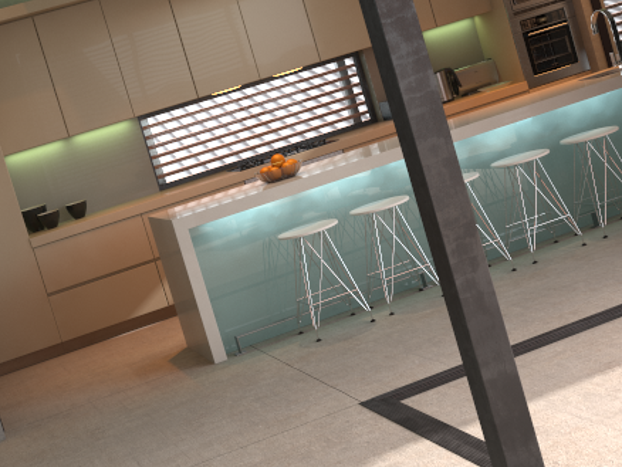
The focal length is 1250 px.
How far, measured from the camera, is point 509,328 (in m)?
6.38

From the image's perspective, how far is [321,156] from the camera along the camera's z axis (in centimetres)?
980

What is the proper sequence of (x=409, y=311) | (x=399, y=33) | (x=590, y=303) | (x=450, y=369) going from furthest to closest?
(x=409, y=311)
(x=590, y=303)
(x=450, y=369)
(x=399, y=33)

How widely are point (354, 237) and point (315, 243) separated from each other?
26cm

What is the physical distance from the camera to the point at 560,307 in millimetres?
6511

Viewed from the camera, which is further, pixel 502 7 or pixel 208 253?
pixel 502 7

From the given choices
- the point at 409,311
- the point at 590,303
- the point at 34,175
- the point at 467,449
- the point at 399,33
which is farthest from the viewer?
the point at 34,175

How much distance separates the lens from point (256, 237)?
7.72 meters

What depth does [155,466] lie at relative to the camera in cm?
577

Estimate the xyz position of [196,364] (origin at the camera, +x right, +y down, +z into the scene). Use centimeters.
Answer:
(-70, 79, 766)

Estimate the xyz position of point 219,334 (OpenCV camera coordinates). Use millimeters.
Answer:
(-549, 600, 7507)

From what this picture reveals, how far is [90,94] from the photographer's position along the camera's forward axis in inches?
372

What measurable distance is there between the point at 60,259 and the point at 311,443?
427 centimetres

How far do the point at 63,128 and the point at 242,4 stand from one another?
5.61 feet

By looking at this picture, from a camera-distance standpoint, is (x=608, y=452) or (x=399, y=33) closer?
(x=399, y=33)

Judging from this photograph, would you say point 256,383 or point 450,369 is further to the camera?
point 256,383

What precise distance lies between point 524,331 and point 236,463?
5.45 ft

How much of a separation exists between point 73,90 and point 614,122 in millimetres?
3959

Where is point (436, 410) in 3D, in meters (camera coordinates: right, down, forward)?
(0.54, 0.76, 5.46)

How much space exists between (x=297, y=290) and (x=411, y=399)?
2.19 m

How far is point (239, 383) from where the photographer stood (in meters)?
6.85

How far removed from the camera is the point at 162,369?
7.78 metres

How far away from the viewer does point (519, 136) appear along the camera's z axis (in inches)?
324
